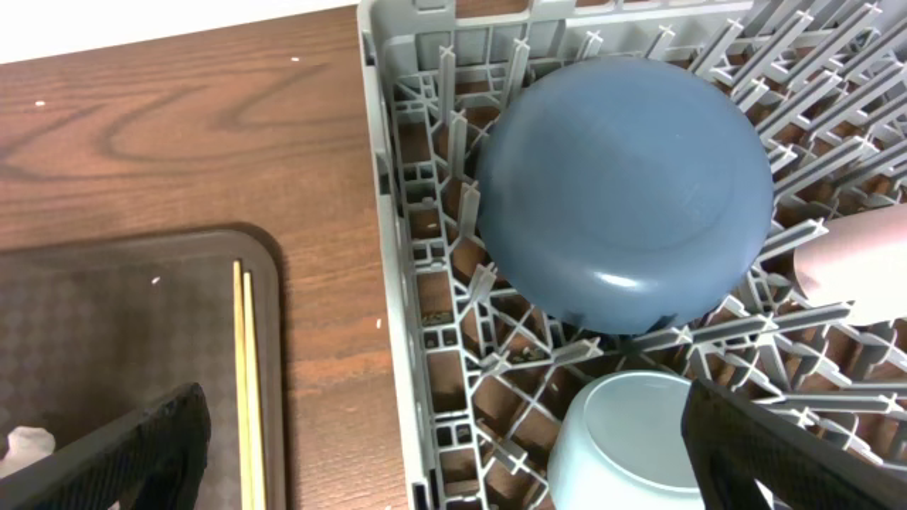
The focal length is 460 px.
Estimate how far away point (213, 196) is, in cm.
38.3
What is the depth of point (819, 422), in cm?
32.5
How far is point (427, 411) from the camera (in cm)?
28.9
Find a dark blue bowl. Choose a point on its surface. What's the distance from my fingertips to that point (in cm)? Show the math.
Where the fingertips would meet: at (448, 421), depth ≈ 9.5 cm
Dark blue bowl: at (625, 174), depth ≈ 28.1 cm
Forward = object depth - fingertip depth = 28.1 - 9.5 = 18.6 cm
Right of the fingertips ≈ 10.8 cm
Down from the fingertips ≈ -8.3 cm
Distance = √(forward² + right² + down²) = √(18.6² + 10.8² + (-8.3)²) = 23.1 cm
